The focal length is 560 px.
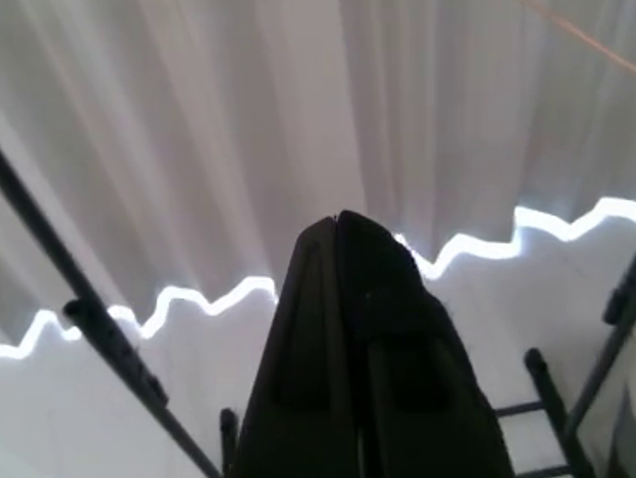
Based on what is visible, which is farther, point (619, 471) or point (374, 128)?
point (374, 128)

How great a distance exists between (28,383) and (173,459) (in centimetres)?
44.5

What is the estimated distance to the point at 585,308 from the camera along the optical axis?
1376 millimetres

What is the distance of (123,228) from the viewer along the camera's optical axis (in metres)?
1.268

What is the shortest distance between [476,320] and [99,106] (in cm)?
97.3

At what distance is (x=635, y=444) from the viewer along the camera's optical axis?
3.014ft

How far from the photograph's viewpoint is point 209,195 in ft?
4.106

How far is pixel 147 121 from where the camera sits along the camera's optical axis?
42.37 inches

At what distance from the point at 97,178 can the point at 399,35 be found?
2.185 ft

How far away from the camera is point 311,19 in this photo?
996 mm

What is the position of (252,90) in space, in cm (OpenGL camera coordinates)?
(-12.8, 28.3, -107.8)

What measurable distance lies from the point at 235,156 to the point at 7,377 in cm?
83.4

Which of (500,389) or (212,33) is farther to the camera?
(500,389)

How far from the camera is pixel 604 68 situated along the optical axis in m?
1.191

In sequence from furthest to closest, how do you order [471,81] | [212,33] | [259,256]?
1. [259,256]
2. [471,81]
3. [212,33]

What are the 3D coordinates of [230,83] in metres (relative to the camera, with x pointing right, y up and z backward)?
(-0.168, 0.291, -1.055)

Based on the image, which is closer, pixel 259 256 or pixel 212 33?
pixel 212 33

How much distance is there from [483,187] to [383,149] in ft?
0.990

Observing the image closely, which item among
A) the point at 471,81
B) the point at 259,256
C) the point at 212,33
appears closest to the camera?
the point at 212,33

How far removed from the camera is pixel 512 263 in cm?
146.7

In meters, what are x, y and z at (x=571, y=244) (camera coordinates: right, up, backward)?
(0.649, -0.014, -1.483)

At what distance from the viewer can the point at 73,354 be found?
1.402 metres

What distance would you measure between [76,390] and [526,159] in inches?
47.92
